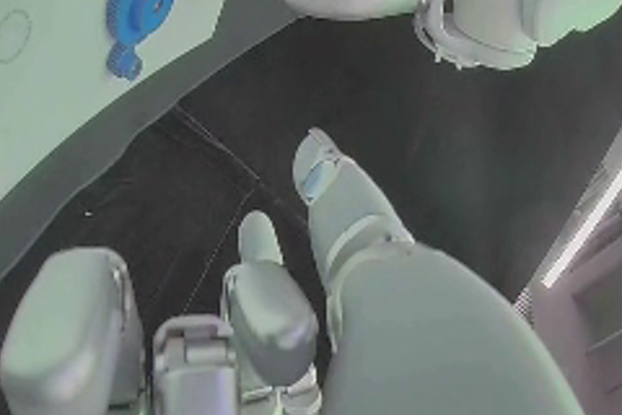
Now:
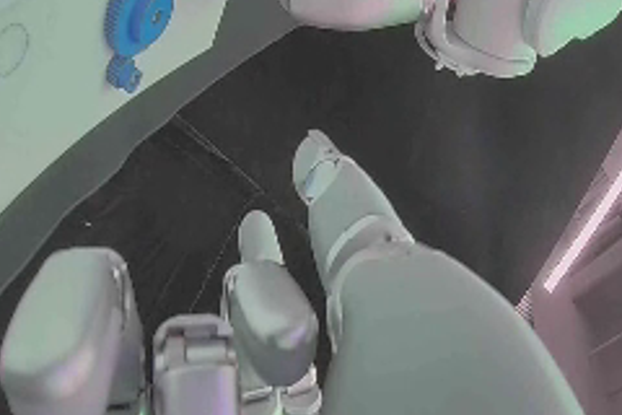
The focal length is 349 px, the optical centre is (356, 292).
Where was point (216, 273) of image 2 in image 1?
[215, 266]
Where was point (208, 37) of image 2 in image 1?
[209, 27]
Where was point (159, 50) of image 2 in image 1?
[160, 39]
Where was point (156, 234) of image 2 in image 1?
[156, 225]
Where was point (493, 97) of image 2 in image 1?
[492, 89]
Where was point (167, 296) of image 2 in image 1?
[166, 288]
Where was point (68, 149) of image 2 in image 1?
[69, 136]
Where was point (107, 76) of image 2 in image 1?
[108, 64]
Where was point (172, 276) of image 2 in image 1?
[171, 267]
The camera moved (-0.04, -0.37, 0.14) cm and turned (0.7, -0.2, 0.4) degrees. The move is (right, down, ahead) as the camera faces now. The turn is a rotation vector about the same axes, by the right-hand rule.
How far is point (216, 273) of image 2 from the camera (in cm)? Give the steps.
In image 1: (215, 266)
Lens distortion: too large to triangulate
Depth ≈ 80.1 cm
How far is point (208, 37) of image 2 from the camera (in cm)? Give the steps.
In image 1: (209, 27)
Lens distortion: too large to triangulate
Depth ≈ 32.3 cm
